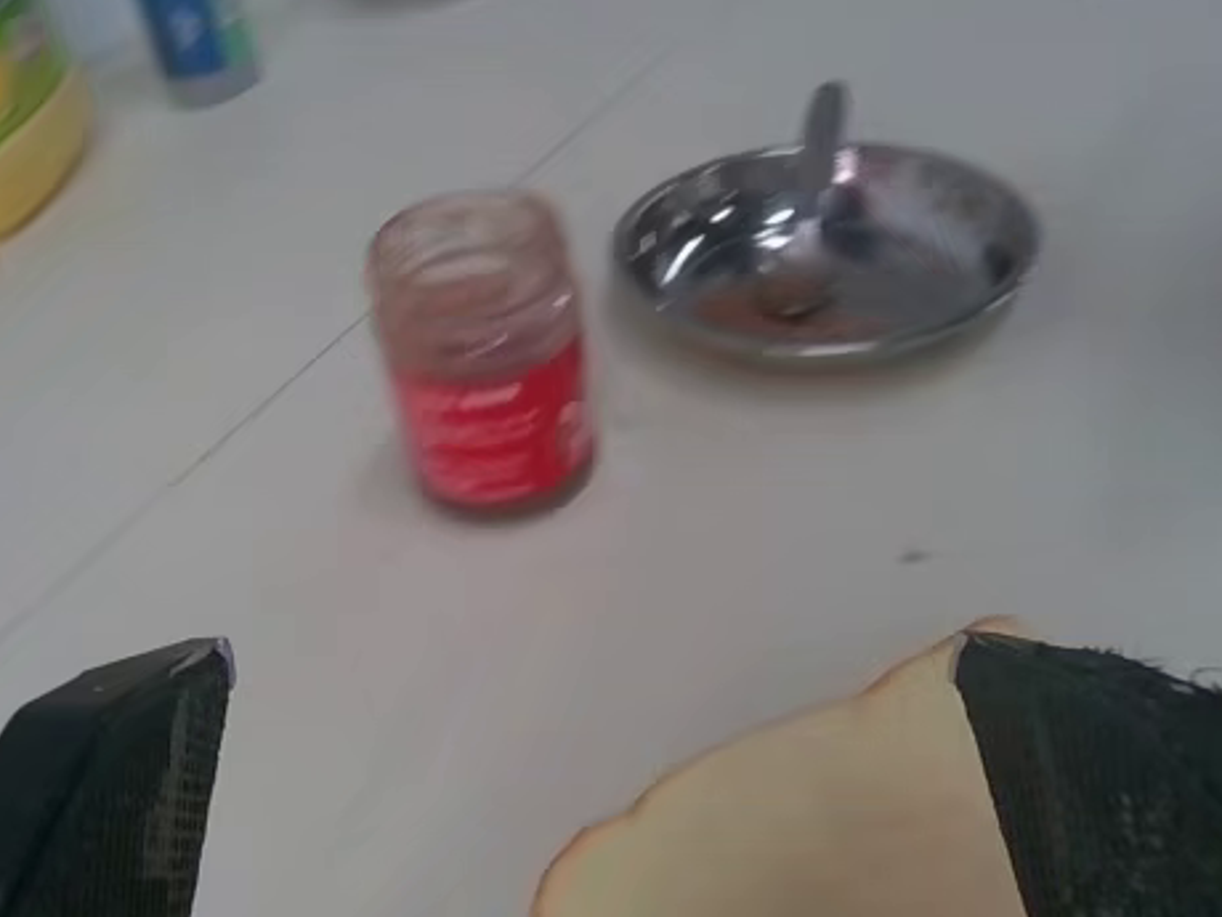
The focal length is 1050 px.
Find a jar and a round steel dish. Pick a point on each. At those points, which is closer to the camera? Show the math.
Jar: at (468, 272), depth ≈ 26.9 cm
Round steel dish: at (928, 240), depth ≈ 37.7 cm
Compare the depths: 26.9 < 37.7
Closer: jar
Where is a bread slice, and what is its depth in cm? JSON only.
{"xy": [753, 883], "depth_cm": 21.7}
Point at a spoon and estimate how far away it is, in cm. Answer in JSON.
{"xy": [792, 277], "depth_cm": 38.3}
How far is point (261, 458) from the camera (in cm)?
35.5
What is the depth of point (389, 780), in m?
0.255
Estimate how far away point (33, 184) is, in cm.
51.7
